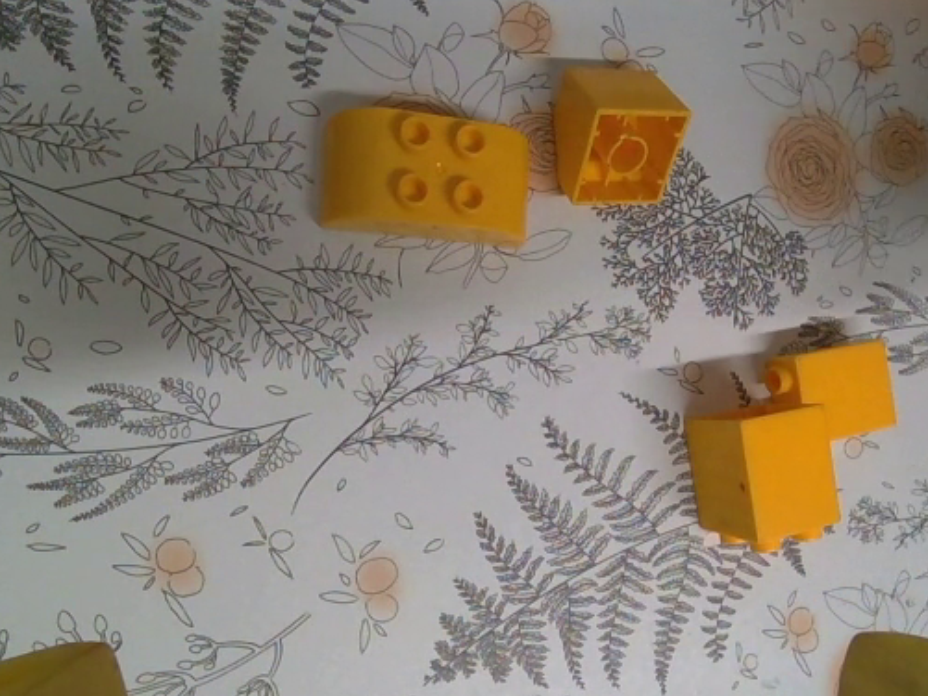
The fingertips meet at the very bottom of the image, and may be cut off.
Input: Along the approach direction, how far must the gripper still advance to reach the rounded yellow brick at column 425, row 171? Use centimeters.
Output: Roughly 14.3 centimeters.
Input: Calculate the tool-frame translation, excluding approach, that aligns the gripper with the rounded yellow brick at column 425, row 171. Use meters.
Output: It's 0.014 meters left and 0.043 meters up in the gripper's frame.
